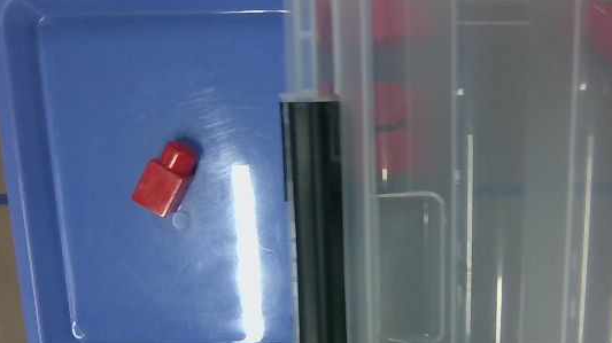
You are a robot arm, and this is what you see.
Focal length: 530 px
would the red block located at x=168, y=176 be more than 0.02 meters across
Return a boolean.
true
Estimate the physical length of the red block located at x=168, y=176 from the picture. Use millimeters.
close to 60 millimeters
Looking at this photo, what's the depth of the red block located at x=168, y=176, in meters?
It's 0.418 meters away.
